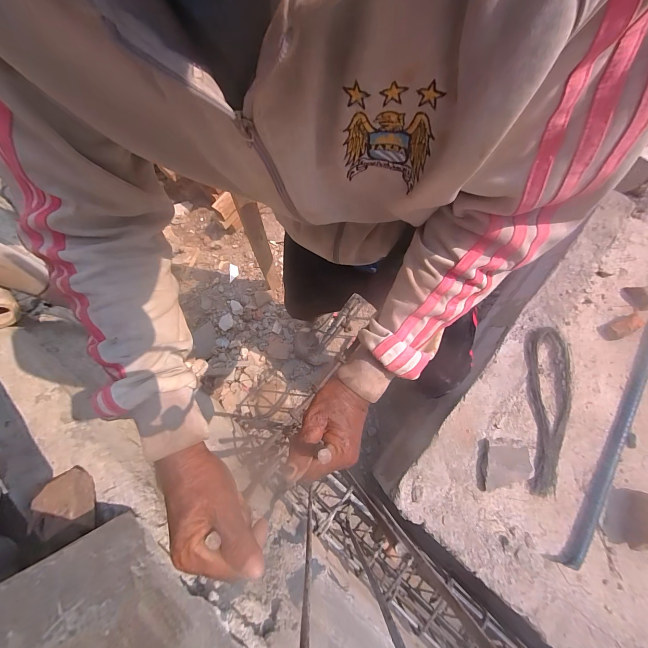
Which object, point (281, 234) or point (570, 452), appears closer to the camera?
point (570, 452)

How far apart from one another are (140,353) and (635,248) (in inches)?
51.91

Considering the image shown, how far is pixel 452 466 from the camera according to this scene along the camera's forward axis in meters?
0.787

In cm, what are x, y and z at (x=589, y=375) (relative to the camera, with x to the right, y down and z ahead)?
(73.0, 14.1, 83.4)

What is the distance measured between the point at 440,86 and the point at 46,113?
0.254 meters

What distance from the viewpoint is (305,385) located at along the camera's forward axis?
4.175 ft

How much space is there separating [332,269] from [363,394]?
0.394m

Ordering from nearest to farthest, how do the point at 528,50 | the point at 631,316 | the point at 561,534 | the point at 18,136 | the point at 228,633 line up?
the point at 528,50 → the point at 18,136 → the point at 228,633 → the point at 561,534 → the point at 631,316

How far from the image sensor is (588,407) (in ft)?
2.696

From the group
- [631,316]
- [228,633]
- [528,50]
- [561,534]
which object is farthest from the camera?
[631,316]

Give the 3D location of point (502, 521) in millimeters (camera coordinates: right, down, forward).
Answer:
(449, 496, 763)

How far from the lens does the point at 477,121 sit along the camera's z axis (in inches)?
5.69

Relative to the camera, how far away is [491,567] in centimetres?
73.2

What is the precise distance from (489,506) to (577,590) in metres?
0.264

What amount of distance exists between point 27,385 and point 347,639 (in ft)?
2.159

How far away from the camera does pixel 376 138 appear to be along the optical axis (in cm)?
20.3

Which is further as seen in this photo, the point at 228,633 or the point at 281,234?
the point at 281,234

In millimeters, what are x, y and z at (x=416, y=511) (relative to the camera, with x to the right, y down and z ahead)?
(232, 469, 758)

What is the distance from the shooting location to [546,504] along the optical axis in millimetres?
768

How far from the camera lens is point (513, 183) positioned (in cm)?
21.8

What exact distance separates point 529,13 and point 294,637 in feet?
2.086

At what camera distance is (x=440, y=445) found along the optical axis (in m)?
0.799
